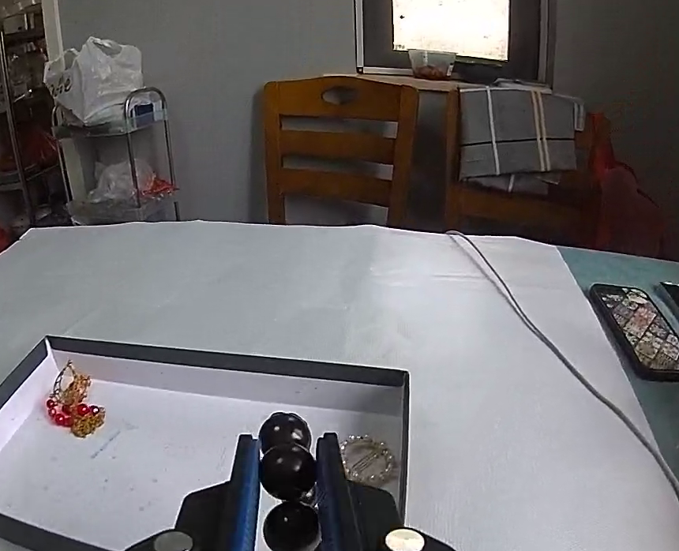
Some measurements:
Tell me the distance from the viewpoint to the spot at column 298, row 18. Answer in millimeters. 1173mm
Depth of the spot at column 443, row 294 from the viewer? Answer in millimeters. 493mm
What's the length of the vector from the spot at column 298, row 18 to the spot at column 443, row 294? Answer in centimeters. 100.3cm
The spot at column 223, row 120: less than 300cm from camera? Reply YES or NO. YES
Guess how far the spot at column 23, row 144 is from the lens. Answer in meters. 2.063m
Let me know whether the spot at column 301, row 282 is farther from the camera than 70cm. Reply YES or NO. NO
